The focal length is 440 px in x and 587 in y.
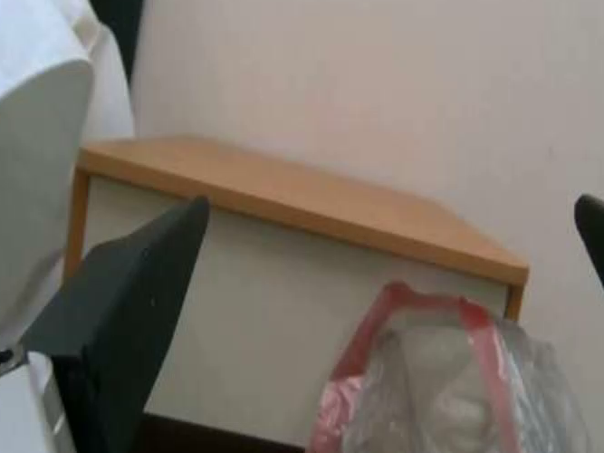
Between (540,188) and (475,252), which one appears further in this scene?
(540,188)

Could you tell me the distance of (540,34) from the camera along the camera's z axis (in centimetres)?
66.7

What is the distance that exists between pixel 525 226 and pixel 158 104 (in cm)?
61.1

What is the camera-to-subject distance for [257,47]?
2.290ft

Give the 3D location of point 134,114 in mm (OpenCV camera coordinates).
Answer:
(-259, -132, 724)

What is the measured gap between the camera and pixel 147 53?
27.97 inches

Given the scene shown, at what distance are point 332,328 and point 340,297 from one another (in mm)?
22

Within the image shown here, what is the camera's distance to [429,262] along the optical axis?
1.217ft

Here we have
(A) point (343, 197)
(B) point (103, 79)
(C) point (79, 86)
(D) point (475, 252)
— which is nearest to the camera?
(C) point (79, 86)

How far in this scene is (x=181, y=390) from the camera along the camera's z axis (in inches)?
16.14

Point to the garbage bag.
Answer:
(449,416)

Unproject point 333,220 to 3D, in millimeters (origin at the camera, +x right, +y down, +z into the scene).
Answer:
(26, -4, 358)

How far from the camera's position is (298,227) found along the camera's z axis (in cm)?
36.3

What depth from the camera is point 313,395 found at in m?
0.403

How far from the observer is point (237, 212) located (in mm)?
375

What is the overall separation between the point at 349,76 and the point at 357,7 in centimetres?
8.1

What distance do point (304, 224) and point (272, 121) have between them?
37.5 centimetres

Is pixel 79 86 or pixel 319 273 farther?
pixel 319 273
